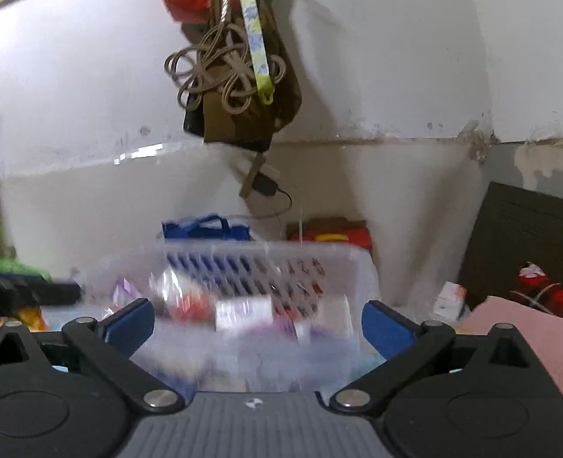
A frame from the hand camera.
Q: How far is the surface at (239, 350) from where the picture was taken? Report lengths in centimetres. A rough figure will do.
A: Maybe 18 cm.
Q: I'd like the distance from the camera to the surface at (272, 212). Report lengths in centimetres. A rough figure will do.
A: Depth: 99 cm.
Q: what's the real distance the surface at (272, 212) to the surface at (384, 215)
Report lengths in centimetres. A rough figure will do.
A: roughly 37 cm
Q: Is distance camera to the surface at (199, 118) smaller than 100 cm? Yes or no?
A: yes
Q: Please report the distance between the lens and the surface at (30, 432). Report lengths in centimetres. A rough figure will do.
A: I'd estimate 3 cm.
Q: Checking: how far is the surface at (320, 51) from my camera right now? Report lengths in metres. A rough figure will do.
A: It's 0.89 m away.
